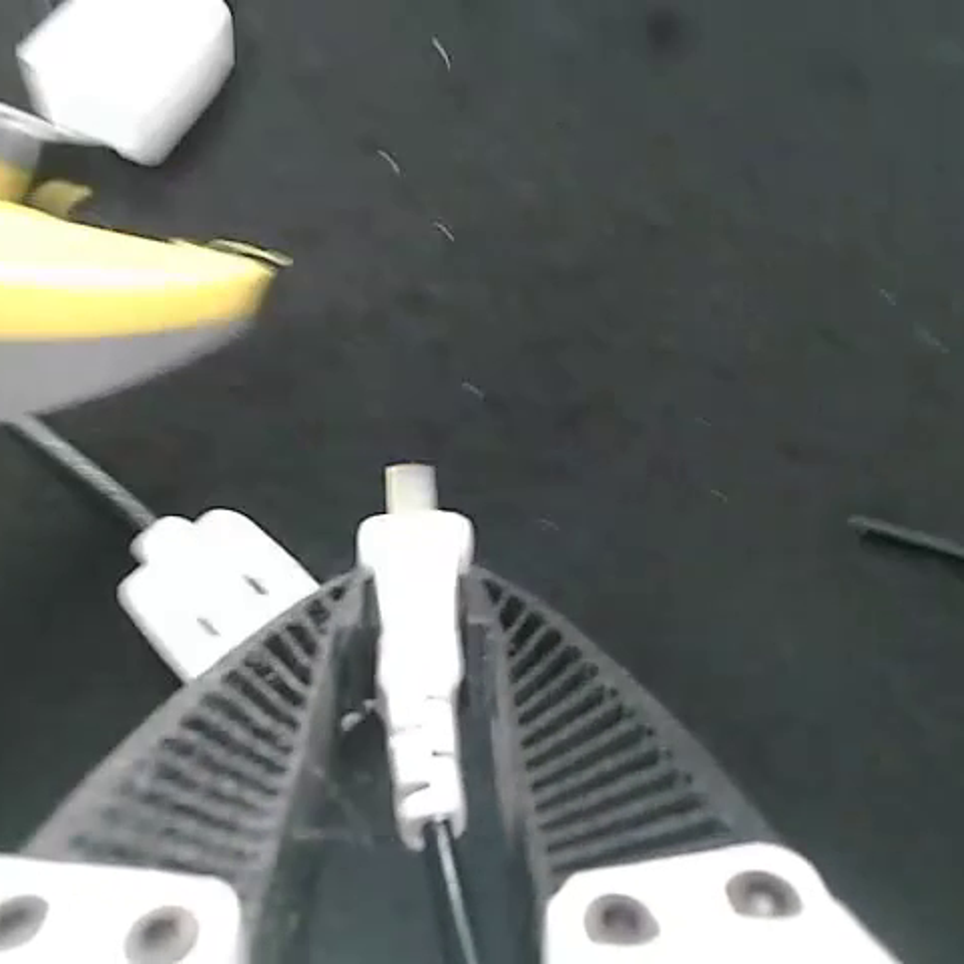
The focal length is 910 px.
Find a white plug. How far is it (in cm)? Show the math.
Position in the image: (215, 577)
Endpoints: (139, 626), (266, 534)
Size in the image = √((266 − 139)² + (626 − 534)²) = 157 px
True size ≈ 2.9 cm
Distance from the camera = focal length × true size ÷ size in the image = 910 × 2.9 ÷ 157 = 16.8 cm
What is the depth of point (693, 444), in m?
0.223
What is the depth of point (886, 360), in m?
0.238
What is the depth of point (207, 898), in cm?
7.2
